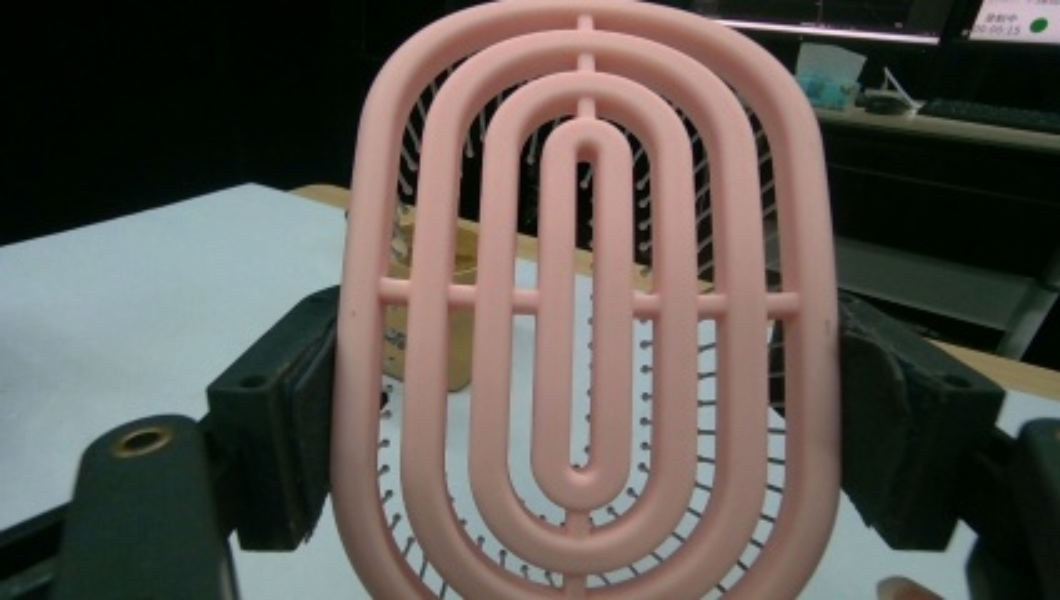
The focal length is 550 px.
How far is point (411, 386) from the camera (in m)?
0.070
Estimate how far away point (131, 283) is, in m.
0.397
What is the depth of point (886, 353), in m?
0.066
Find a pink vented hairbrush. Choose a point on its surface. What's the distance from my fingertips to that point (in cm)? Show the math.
Where the fingertips would meet: pixel (571, 331), depth ≈ 11.2 cm
Pink vented hairbrush: pixel (608, 478), depth ≈ 7.0 cm
Forward = object depth - fingertip depth = 7.0 - 11.2 = -4.2 cm
Right of the fingertips ≈ 0.2 cm
Down from the fingertips ≈ 1.7 cm
Total distance = sqrt(forward^2 + right^2 + down^2) = sqrt((-4.2)^2 + 0.2^2 + 1.7^2) = 4.5 cm
